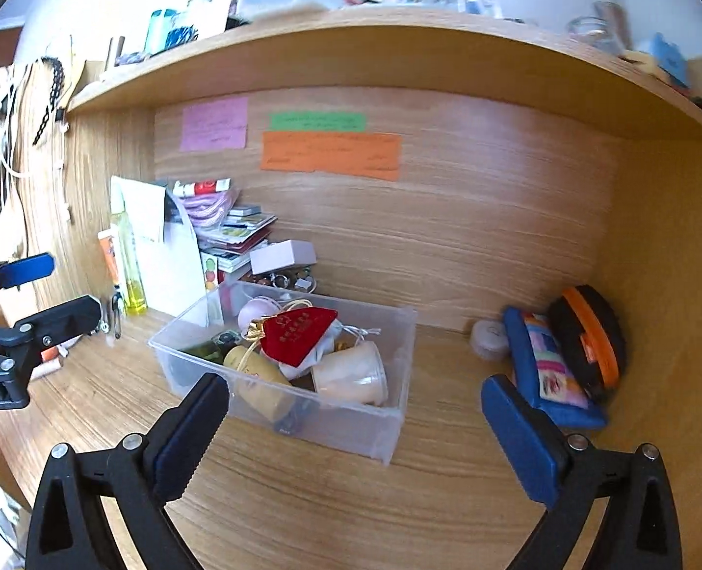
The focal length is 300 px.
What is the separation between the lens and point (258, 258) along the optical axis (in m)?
0.409

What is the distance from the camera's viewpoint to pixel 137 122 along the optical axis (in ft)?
1.291

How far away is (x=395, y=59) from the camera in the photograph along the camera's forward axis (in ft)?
0.686

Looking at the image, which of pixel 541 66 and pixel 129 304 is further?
pixel 129 304

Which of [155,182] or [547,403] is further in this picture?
[155,182]

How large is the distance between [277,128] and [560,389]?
1.632 feet

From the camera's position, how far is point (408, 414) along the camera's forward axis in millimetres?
300

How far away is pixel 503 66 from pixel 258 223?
35.3 centimetres

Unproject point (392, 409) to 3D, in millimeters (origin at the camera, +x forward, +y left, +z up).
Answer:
(211, -31, -93)

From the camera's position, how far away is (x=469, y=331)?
0.444 m

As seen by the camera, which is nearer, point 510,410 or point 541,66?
point 510,410

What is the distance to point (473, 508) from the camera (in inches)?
7.60

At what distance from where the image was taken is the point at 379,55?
200mm

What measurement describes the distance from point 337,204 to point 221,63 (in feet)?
0.838

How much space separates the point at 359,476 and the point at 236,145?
0.476 m

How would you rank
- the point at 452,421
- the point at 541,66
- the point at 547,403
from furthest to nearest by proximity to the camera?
the point at 452,421, the point at 547,403, the point at 541,66

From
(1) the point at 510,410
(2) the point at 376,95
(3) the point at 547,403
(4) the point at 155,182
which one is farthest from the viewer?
(4) the point at 155,182

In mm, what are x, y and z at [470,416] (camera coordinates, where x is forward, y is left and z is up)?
(295, -133, -146)

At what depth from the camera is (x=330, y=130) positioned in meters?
0.379

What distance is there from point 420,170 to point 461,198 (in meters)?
0.066

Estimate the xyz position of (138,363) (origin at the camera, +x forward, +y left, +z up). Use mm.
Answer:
(317, 281, -102)

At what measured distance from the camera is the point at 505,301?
409 mm

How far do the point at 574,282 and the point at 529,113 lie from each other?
9.84 inches
